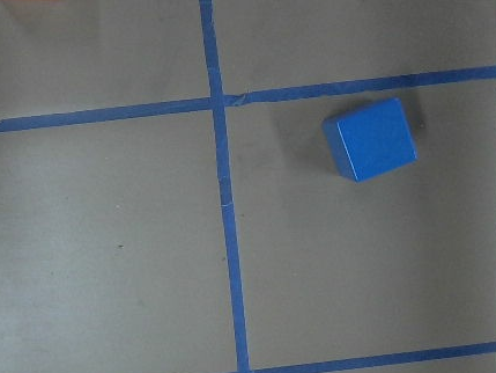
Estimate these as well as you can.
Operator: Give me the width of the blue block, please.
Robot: Approx. 6.2 cm
